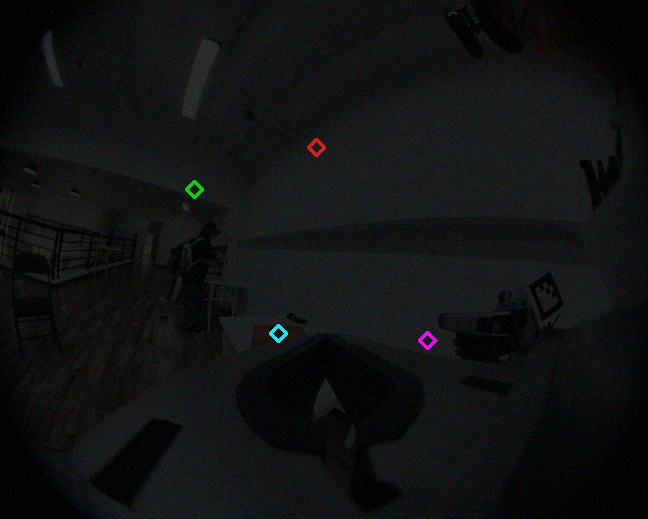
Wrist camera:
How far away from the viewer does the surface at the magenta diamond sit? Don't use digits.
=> Seventy centimetres
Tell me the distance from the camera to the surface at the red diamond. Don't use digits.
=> One hundred forty-six centimetres
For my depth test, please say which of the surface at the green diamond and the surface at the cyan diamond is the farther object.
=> The surface at the green diamond
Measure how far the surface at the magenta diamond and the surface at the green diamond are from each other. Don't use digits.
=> Three hundred eighty-four centimetres
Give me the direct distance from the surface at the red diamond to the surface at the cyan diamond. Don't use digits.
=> One hundred seventy-six centimetres
